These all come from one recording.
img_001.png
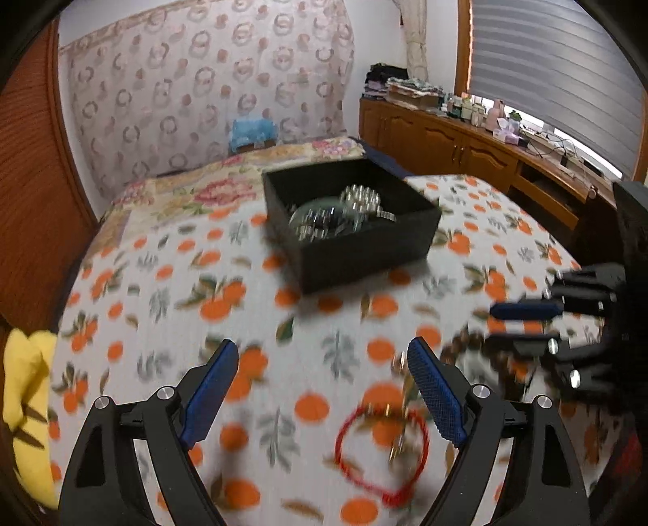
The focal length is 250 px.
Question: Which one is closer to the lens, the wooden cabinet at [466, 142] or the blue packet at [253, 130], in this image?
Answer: wooden cabinet

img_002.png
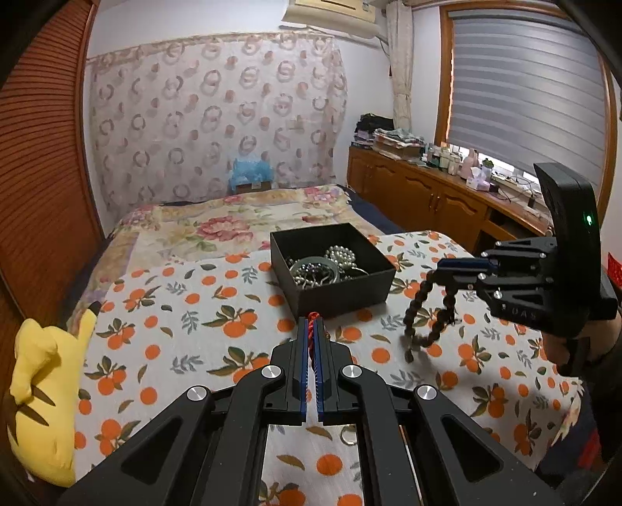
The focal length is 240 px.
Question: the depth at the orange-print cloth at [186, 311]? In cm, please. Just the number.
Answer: 28

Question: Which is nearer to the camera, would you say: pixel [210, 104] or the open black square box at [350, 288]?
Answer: open black square box at [350, 288]

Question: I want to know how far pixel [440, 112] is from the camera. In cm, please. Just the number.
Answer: 150

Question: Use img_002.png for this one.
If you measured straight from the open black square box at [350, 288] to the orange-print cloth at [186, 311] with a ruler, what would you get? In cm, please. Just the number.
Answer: 21

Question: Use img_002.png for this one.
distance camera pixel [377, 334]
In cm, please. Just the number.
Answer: 27

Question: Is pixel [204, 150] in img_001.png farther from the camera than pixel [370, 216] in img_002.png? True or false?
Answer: True.

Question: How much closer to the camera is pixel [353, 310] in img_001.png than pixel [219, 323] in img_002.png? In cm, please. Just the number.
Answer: 8

